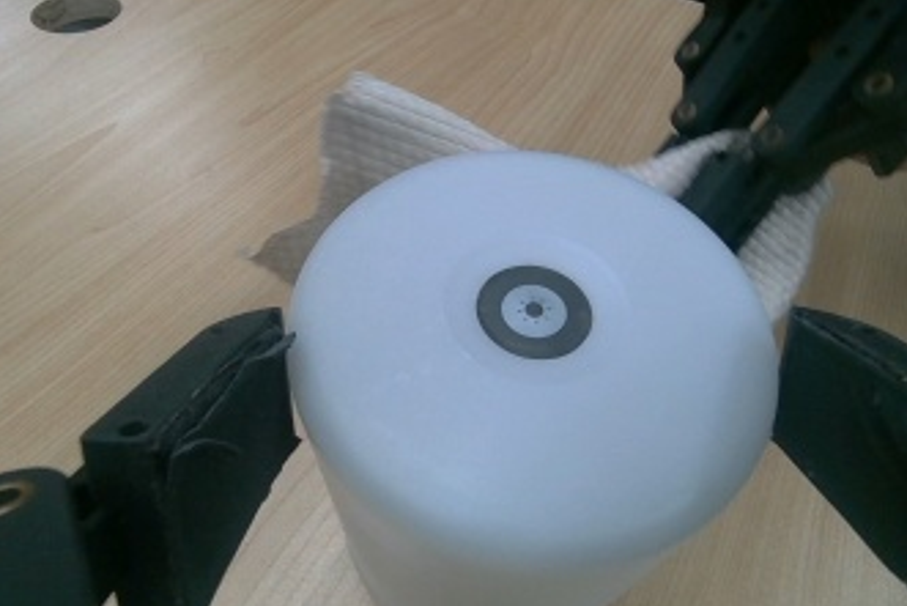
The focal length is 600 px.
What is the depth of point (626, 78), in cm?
35.6
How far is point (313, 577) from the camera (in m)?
0.183
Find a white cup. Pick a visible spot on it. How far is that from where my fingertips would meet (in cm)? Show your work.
Where the fingertips would meet: at (519, 344), depth ≈ 11.4 cm
White cup: at (535, 357), depth ≈ 8.0 cm
Ahead = object depth − fingertip depth = 8.0 − 11.4 = -3.4 cm
Right of the fingertips ≈ -0.1 cm
Down from the fingertips ≈ 0.0 cm
Straight-line distance = √(ahead² + right² + down²) = √((-3.4)² + (-0.1)² + 0.0²) = 3.4 cm
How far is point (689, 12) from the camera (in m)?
0.410
